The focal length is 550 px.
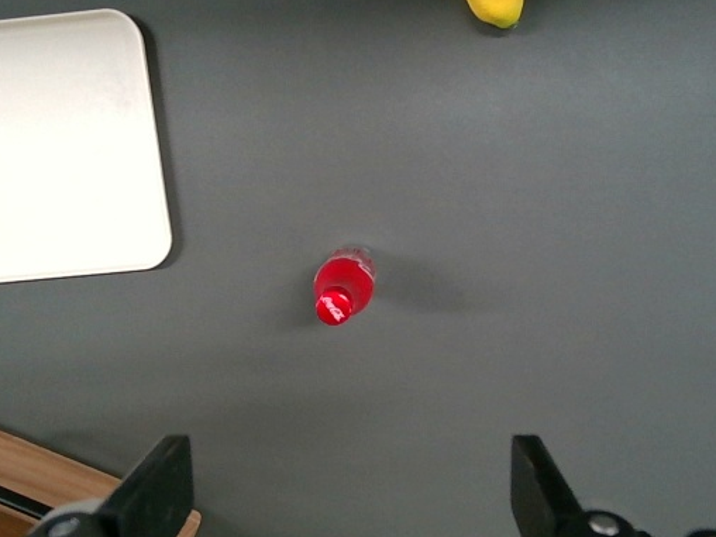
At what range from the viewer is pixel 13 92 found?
22.95 inches

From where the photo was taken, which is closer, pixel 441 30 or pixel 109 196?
pixel 441 30

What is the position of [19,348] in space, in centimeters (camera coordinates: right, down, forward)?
(-38.5, 9.1, 63.0)

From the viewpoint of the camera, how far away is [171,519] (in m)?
0.130

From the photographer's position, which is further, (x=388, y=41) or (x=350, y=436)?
(x=350, y=436)

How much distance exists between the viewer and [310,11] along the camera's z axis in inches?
21.87

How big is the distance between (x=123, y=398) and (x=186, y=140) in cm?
30.2

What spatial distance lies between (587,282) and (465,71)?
262mm

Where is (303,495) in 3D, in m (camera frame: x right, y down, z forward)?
(-0.063, 0.265, 0.639)

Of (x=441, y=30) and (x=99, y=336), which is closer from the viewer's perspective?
(x=441, y=30)

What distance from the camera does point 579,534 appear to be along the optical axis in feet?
0.311

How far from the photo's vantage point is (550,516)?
10.5 cm

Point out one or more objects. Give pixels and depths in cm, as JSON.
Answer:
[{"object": "cabinet", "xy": [7, 485], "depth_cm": 57.3}]

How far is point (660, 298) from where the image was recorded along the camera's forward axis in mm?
583

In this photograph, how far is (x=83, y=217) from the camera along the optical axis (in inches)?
23.65

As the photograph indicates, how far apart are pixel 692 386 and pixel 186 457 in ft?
2.051

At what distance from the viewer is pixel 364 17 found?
1.816 ft

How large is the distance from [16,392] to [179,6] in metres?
0.470
